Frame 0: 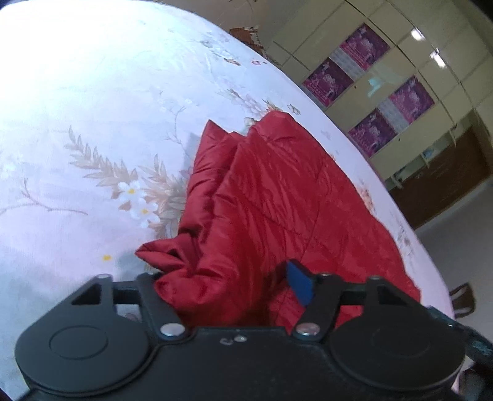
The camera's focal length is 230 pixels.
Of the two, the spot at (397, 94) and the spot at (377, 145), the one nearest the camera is the spot at (397, 94).
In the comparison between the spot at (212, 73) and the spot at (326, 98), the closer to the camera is the spot at (212, 73).
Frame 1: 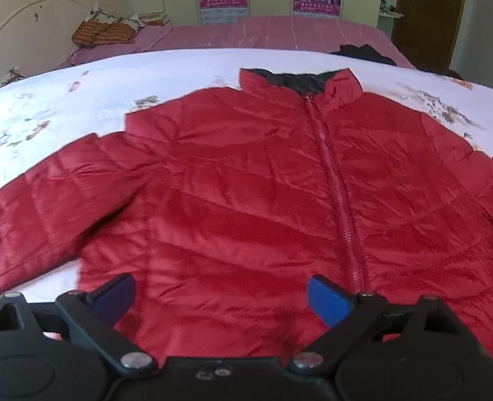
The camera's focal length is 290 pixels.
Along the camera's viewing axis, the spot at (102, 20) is 1.3 m out.
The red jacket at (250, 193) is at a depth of 0.2 m.
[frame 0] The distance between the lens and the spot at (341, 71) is 1.9 m.
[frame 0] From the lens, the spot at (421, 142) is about 1.8 m away.
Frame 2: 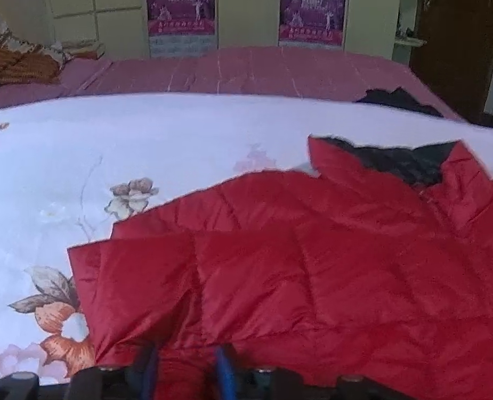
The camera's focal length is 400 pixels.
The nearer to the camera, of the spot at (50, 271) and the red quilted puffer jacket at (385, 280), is the red quilted puffer jacket at (385, 280).
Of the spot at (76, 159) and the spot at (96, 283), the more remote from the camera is the spot at (76, 159).
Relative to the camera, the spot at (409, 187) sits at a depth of 0.3 m.
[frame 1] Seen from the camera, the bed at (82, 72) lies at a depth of 0.5 m.
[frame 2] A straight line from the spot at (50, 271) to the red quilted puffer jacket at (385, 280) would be 0.2 m long.
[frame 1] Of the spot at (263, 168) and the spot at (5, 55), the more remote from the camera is the spot at (5, 55).
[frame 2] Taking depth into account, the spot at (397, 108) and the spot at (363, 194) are 0.9 m apart.
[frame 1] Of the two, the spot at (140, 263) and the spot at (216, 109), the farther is the spot at (216, 109).
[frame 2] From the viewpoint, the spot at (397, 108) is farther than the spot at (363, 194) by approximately 0.8 m.
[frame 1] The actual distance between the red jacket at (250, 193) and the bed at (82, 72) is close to 0.5 m.
